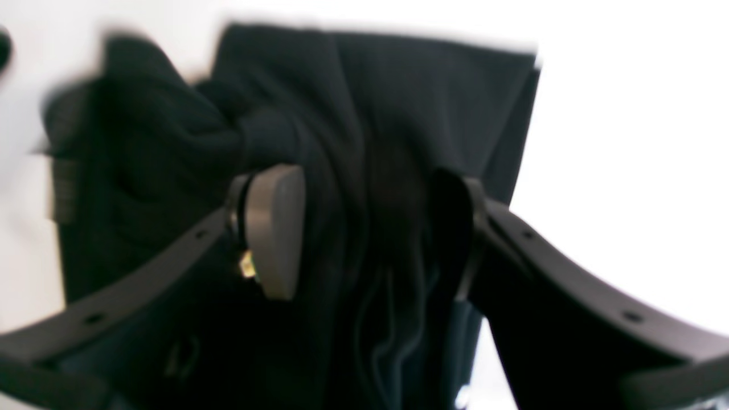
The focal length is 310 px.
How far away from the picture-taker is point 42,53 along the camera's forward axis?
19.5 cm

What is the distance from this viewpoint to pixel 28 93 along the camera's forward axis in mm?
193

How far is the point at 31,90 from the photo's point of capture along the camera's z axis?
0.19 metres
